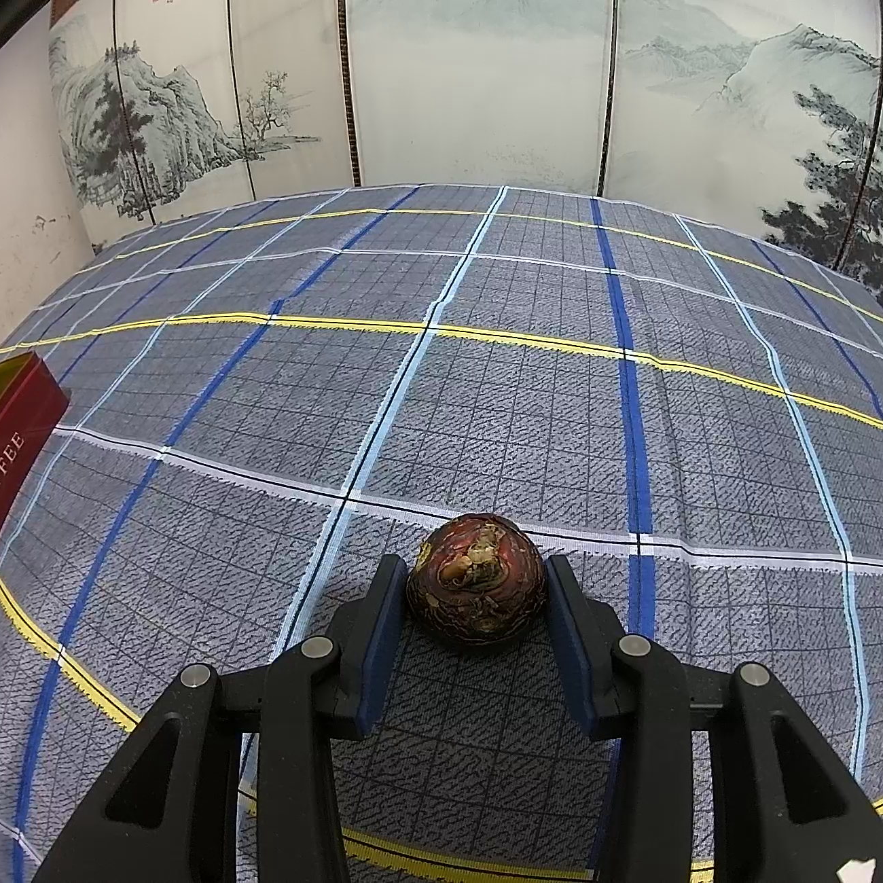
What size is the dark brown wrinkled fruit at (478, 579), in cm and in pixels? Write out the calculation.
Physical size ≈ 3.6 cm
Opposite edges: (429, 629), (524, 534)
Size in the image = sqrt((524 - 429)^2 + (629 - 534)^2) = 134 px
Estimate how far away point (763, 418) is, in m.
0.170
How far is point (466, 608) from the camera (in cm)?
10.0
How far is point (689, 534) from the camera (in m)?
0.132
